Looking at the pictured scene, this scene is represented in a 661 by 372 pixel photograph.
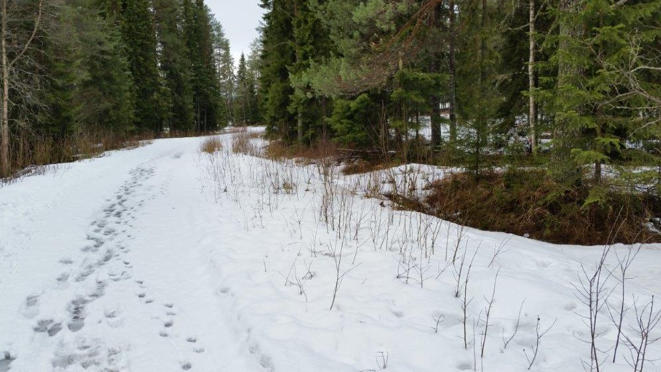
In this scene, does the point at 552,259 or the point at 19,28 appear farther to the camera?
the point at 19,28

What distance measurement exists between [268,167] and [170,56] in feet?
81.3

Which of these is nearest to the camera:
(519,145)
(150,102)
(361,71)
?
(519,145)

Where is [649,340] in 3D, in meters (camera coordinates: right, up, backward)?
(2.35, -1.14, -2.35)

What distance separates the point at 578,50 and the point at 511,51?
7495 mm

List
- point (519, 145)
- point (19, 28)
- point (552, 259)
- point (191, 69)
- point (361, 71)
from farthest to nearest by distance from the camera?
point (191, 69) > point (19, 28) > point (361, 71) > point (519, 145) > point (552, 259)

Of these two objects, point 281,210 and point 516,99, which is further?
point 516,99

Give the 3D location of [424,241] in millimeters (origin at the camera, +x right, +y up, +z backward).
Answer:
(1291, -767, -4380)

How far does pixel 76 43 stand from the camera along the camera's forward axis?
14840 mm

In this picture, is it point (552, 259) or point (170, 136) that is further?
point (170, 136)

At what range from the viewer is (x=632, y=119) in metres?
4.48

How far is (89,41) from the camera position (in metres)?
16.4

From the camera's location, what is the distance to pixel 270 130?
688 inches

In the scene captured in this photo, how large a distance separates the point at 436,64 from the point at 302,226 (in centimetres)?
839

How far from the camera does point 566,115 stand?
4.57m

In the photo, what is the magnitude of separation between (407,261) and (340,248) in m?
0.84

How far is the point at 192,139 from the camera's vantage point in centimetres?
2452

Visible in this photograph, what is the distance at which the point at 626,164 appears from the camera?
4.93m

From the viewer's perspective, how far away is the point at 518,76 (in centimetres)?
1119

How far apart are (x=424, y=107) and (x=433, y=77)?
862mm

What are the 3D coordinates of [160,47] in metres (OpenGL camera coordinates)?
(-15.28, 12.51, -28.57)

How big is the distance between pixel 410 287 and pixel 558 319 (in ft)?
4.01

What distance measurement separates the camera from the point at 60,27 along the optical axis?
1131 centimetres
